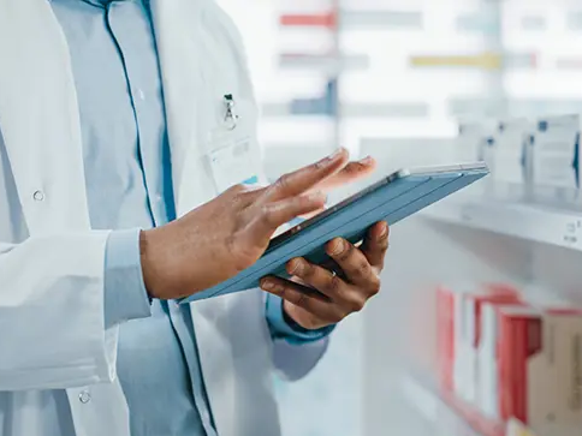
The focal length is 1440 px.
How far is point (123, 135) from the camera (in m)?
1.24
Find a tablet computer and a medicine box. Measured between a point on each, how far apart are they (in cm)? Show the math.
Tablet computer: at (352, 221), depth: about 105.9 cm
Medicine box: at (544, 365), depth: about 142.7 cm
Difference in the image plane: about 24.6 cm
Depth difference = 142.7 - 105.9 = 36.8 cm
Distance = sqrt(difference in the image plane^2 + depth difference^2) = sqrt(24.6^2 + 36.8^2) = 44.3 cm
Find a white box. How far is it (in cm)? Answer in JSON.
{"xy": [488, 364], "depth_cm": 151.0}
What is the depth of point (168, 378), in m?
1.24
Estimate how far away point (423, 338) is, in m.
1.76
